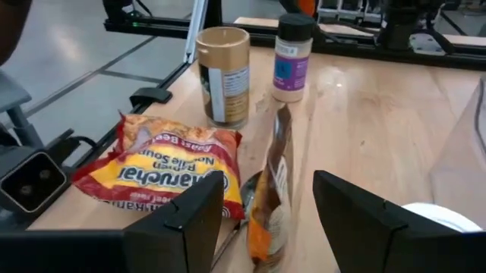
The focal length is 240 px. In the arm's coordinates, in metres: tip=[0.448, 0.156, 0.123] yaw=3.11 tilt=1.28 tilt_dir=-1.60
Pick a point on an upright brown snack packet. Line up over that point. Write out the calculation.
Upright brown snack packet: at (271, 189)
Spot straight below the gripper: (266, 205)
Offset right in the image ≈ 0.002 m
Offset up in the image ≈ 0.004 m
Image right, in the arm's axes = (cos(yaw), sin(yaw)) = (cos(3.11), sin(3.11)) = (-1.000, 0.032)
Image up, in the arm's axes = (-sin(yaw), cos(yaw)) = (-0.032, -1.000)
Move = offset right * image right + offset up * image up = 0.002 * (-1.000, 0.032) + 0.004 * (-0.032, -1.000) = (-0.002, -0.004) m
Goal = tip + move = (0.448, 0.156) + (-0.002, -0.004) = (0.446, 0.152) m
Distance to move = sqrt((-0.002)^2 + (-0.004)^2) = 0.004 m
Lined up to begin with (within 0.02 m)? 0.004 < 0.02, so yes
